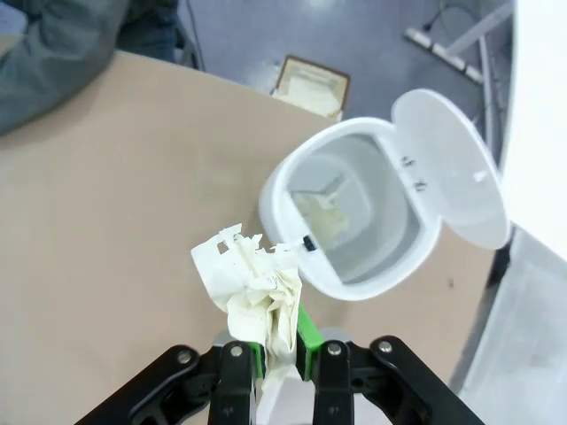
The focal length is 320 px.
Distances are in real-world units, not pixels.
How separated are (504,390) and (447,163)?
55.28 inches

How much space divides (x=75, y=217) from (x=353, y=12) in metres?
1.499

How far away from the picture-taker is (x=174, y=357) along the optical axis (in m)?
0.092

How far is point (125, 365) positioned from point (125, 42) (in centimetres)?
57.6

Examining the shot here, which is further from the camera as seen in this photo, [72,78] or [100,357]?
[100,357]

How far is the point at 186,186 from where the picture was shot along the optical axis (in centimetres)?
34.5

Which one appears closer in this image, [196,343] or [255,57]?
[196,343]

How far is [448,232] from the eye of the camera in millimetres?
395

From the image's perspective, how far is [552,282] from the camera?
1.000 metres

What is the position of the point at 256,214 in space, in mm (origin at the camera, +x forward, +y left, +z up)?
(357, 30, 6)

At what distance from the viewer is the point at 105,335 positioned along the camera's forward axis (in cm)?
33.3

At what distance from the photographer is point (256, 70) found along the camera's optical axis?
1.222m

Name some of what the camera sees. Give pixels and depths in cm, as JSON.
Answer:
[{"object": "crumpled paper", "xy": [252, 288], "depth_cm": 12.7}, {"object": "open white bin", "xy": [271, 212], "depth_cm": 23.1}]

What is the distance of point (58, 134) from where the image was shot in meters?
0.317

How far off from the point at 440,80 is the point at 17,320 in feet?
5.796

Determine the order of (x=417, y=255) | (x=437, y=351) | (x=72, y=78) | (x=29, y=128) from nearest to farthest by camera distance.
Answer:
(x=417, y=255) → (x=72, y=78) → (x=29, y=128) → (x=437, y=351)

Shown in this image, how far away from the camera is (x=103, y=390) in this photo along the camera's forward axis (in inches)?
13.07

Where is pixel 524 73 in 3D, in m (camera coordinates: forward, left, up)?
(0.432, -0.449, 0.273)
